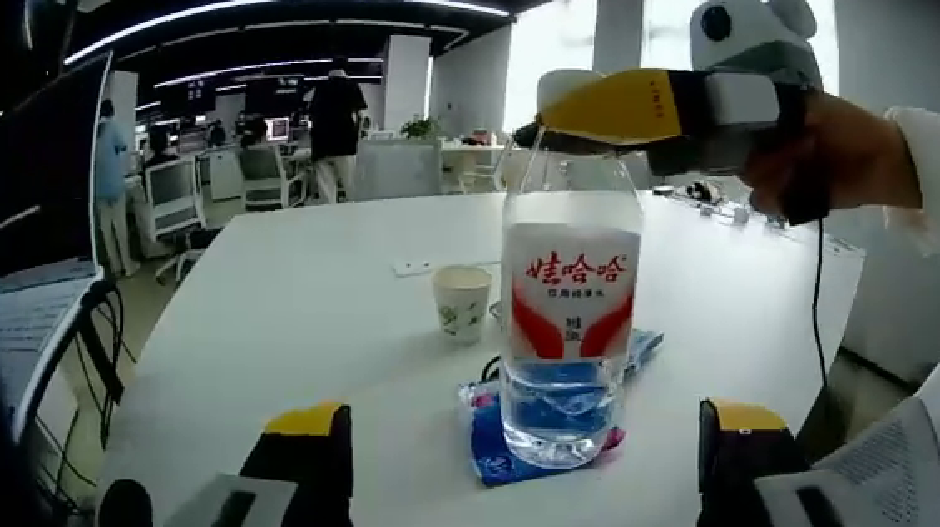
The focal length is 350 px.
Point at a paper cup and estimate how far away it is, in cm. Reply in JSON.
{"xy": [465, 313], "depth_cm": 39.9}
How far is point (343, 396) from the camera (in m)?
0.304
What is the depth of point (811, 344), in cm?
42.7
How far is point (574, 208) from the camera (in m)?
0.126
